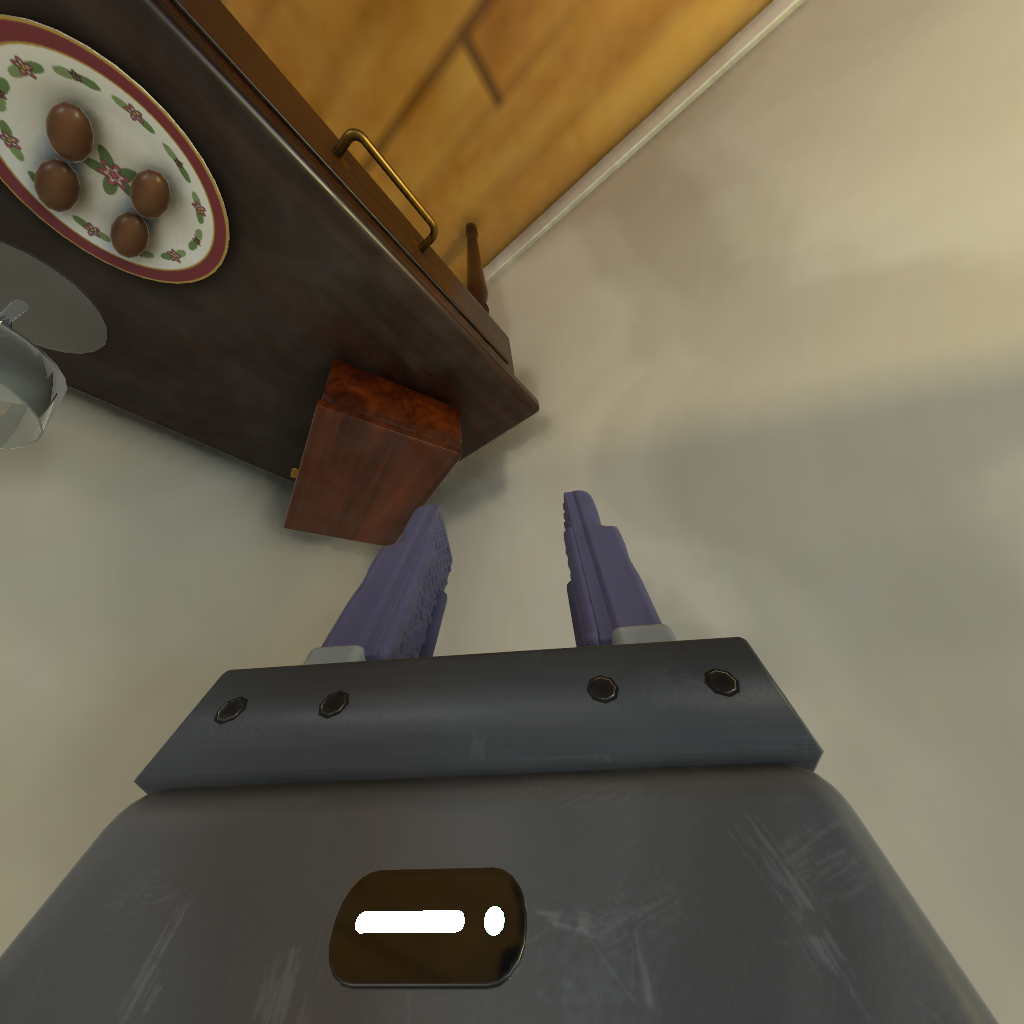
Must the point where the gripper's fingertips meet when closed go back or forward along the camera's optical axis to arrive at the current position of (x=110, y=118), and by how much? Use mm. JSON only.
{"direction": "forward", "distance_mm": 98}

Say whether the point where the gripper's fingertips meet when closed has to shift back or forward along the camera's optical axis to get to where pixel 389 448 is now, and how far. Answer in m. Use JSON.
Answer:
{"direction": "forward", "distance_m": 0.277}

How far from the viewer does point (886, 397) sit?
316mm

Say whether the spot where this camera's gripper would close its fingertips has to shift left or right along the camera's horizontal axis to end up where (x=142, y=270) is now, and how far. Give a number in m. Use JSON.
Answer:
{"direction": "left", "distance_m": 0.317}

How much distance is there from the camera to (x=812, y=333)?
37.4cm

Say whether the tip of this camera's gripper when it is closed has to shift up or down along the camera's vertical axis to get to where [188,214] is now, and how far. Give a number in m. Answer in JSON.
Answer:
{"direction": "up", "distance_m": 0.245}

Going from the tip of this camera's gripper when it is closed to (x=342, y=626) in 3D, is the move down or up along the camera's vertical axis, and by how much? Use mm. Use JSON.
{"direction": "down", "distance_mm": 21}

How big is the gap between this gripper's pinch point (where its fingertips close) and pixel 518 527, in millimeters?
365

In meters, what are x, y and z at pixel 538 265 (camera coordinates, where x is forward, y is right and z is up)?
(0.765, 0.055, 0.510)

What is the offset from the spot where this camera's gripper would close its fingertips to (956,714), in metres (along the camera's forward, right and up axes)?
(0.078, 0.280, -0.120)

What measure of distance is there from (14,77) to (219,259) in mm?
119

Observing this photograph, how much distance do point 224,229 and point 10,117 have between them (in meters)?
0.117

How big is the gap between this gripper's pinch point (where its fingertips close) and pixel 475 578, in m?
0.391

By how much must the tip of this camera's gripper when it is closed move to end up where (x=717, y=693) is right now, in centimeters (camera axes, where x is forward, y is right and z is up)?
(-9.9, 3.3, -2.0)

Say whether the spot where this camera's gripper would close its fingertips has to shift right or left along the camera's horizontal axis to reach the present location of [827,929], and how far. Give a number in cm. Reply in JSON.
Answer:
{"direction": "right", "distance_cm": 3.1}

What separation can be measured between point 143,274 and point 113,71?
135 millimetres

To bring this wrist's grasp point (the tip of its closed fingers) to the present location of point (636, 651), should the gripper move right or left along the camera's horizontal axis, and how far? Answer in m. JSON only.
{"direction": "right", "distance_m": 0.024}

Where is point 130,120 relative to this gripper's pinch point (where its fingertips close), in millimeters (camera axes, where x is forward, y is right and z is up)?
(98, -257, 273)

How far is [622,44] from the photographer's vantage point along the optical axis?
2.078 feet

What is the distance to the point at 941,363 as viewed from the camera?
0.302 m
